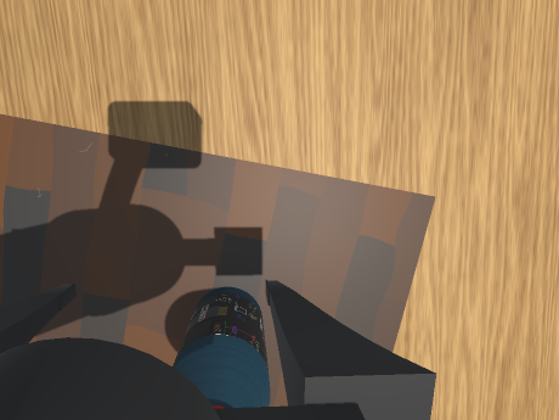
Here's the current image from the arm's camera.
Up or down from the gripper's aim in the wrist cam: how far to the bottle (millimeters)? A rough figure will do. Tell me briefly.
Should be 33 mm down.

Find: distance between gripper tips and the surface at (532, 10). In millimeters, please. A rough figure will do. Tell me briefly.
About 296 mm from the surface at (532, 10).

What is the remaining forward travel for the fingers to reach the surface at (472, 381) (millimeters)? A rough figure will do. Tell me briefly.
Roughly 81 mm.

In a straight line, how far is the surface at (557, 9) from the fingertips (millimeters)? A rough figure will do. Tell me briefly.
It's 309 mm.

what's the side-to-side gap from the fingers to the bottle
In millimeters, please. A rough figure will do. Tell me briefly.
Something like 26 mm to the right.

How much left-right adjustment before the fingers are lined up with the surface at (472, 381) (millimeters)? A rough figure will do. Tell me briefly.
221 mm to the right.

